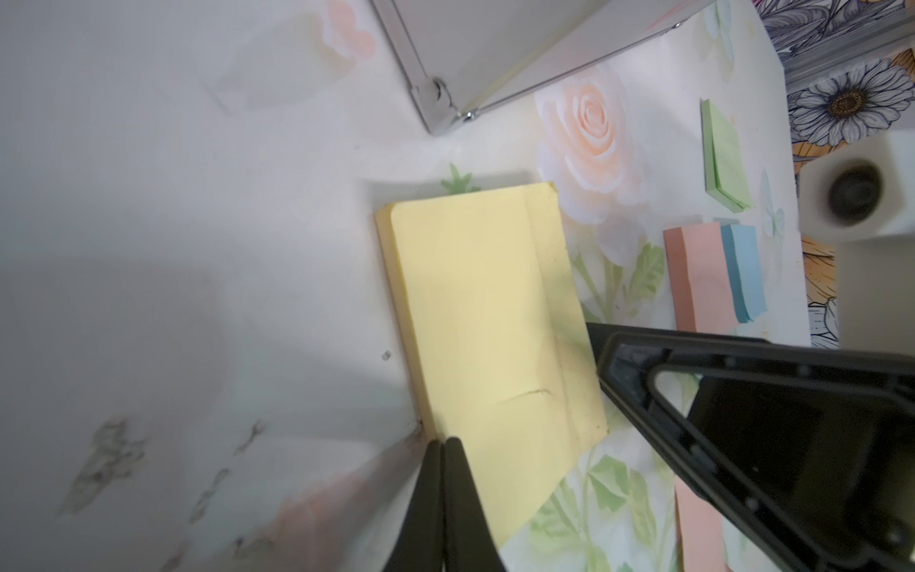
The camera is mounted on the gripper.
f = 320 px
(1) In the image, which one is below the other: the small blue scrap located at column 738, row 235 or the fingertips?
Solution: the fingertips
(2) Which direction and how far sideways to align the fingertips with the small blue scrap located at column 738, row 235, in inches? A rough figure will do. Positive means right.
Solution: 10
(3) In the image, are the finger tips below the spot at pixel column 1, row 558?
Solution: no
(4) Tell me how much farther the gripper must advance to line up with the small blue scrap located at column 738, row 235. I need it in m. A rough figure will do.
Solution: 0.20
